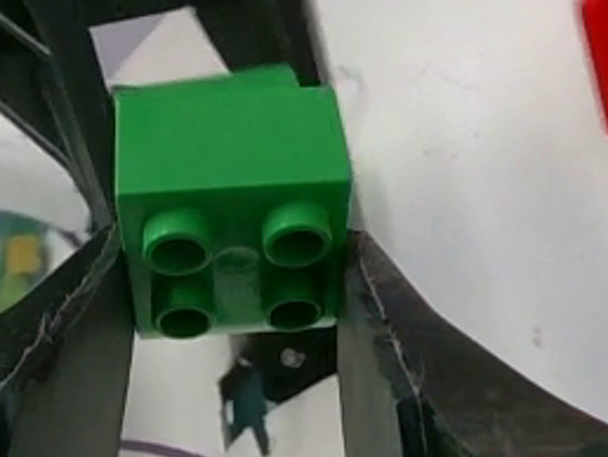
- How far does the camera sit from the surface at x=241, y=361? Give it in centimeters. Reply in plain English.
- It's roughly 60.7 centimetres from the lens.
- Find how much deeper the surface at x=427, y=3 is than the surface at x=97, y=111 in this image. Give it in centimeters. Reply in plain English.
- The gap is 40.2 centimetres.
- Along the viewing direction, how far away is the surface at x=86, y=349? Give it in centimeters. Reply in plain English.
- 10.6 centimetres, roughly.
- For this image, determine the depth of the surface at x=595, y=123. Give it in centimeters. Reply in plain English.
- Roughly 44.5 centimetres from the viewpoint.
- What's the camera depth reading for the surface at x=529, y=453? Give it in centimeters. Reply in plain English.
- Maybe 6.5 centimetres.
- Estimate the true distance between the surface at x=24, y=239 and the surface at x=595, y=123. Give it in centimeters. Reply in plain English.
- 55.4 centimetres or so.
